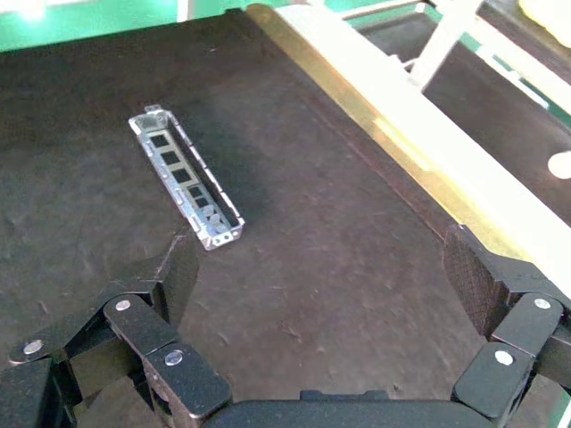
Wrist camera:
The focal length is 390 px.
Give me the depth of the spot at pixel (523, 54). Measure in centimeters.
Roughly 77.2 cm from the viewpoint.
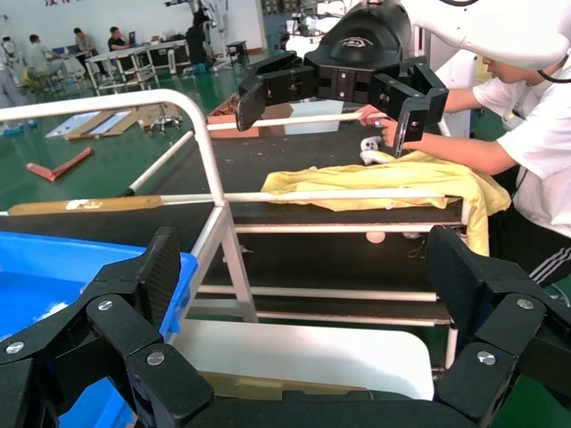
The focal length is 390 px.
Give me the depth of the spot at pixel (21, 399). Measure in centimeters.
Roughly 7.6 cm from the viewpoint.
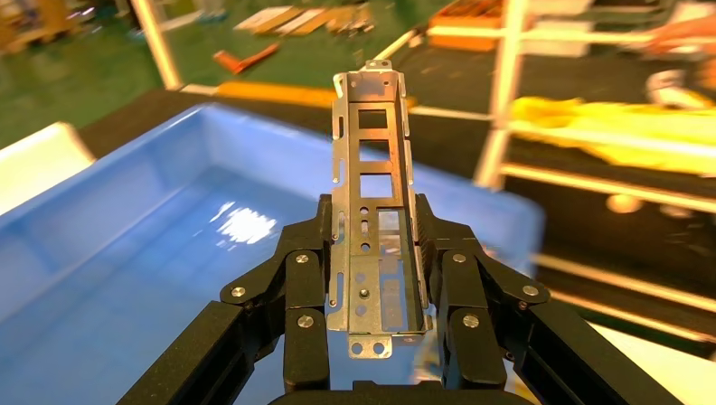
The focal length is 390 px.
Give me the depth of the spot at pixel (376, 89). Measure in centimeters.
Roughly 18.0 cm from the viewpoint.
